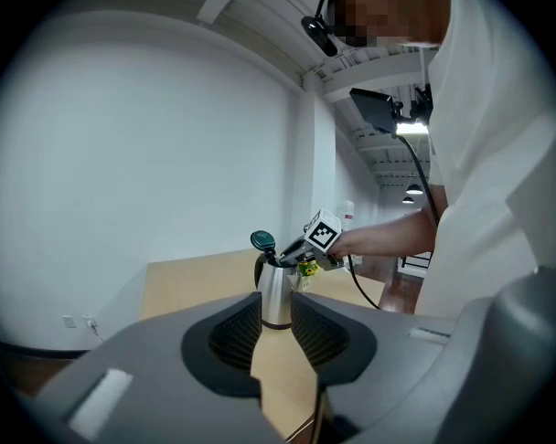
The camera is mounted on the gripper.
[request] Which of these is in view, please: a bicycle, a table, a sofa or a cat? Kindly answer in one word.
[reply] Table
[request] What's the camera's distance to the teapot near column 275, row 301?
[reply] Around 36.1 centimetres.
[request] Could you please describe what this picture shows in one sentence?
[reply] A person in a white shirt uses a hand-held device with a black-and-white marker cube at a light wooden table, seen past the dark jaws of a gripper in a white-walled room.
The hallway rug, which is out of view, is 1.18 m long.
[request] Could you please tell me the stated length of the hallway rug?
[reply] 1.18 m
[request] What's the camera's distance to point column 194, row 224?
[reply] Point column 194, row 224 sits about 86.8 centimetres away.
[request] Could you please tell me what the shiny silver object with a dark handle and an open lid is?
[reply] It is a metal kettle.
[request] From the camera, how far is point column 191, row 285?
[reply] The camera is 54.0 centimetres from point column 191, row 285.
